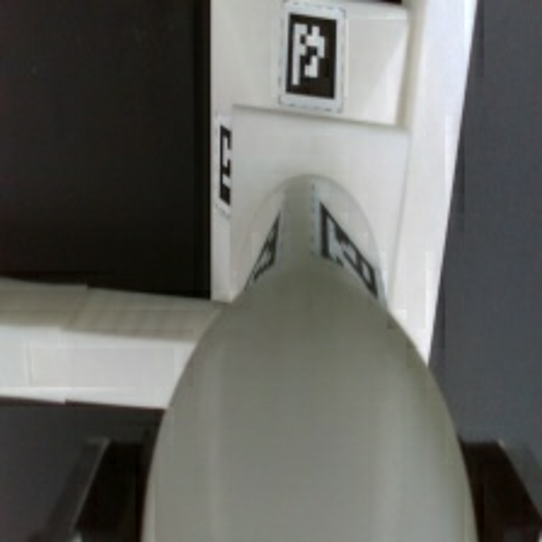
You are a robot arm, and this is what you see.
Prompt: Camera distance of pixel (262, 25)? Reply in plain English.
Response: Approximately 163mm.

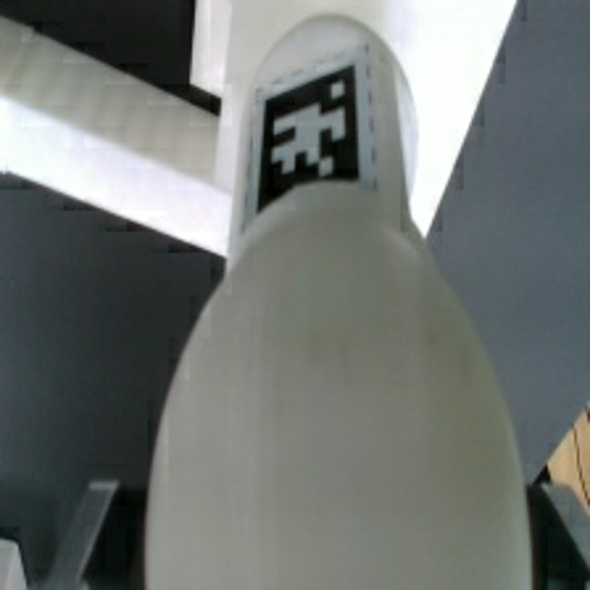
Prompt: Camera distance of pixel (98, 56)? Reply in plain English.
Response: Approximately 181mm.

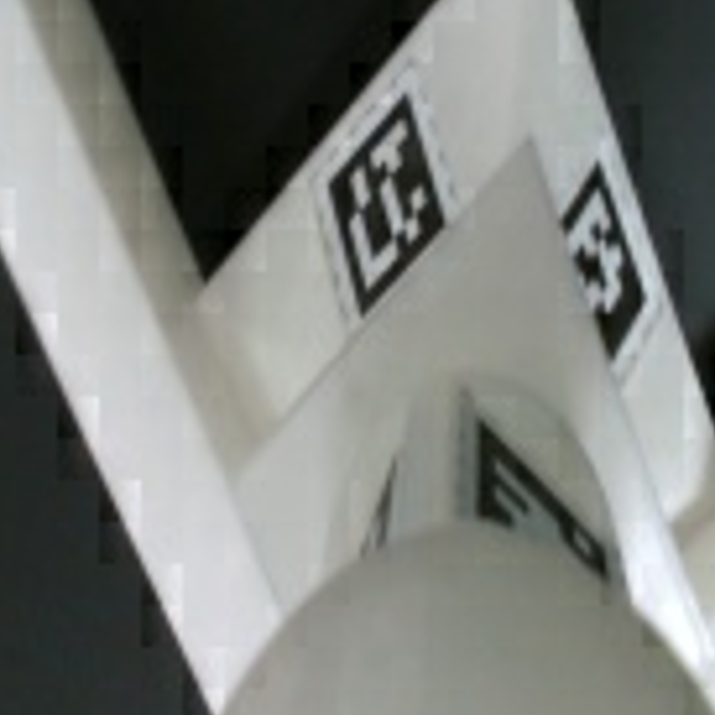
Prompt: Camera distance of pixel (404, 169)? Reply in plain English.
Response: Approximately 169mm.

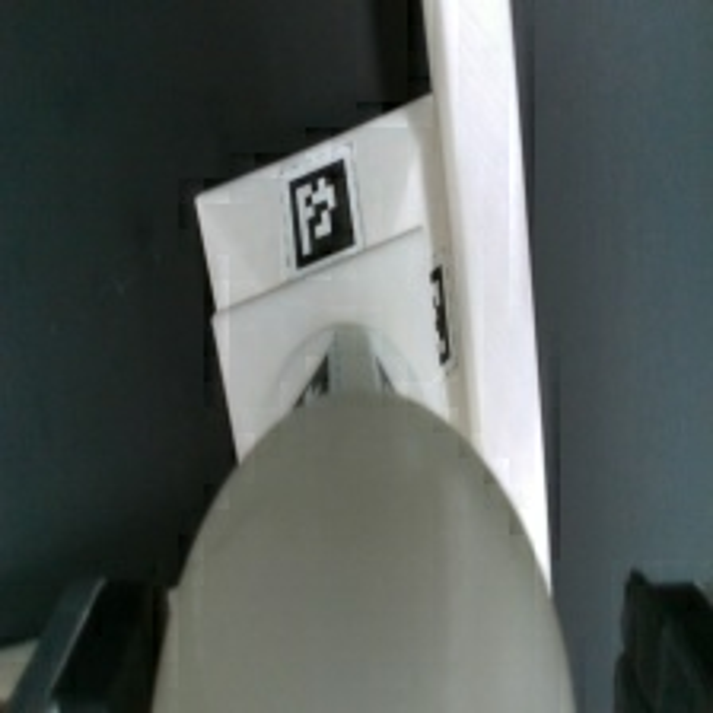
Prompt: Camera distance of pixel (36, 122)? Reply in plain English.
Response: Approximately 180mm.

